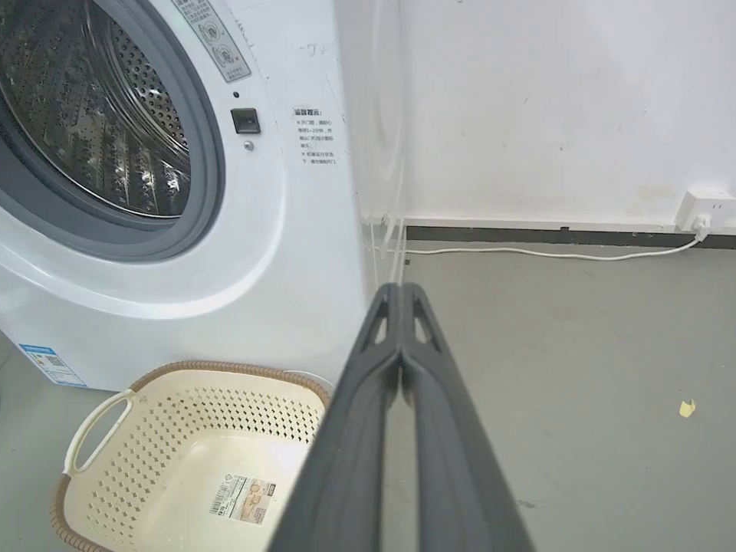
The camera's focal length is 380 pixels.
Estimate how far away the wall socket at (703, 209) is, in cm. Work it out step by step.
Real span: about 11.6 cm
Edge pixels: (679, 208), (733, 211)
Span in the image = sqrt((733 - 679)^2 + (211 - 208)^2) = 54 px
Distance from the camera = focal length * real span / span in the image = 380 * 11.6 / 54 = 81.6 cm
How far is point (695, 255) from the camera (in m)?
0.901
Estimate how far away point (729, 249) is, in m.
0.912
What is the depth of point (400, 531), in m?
0.488
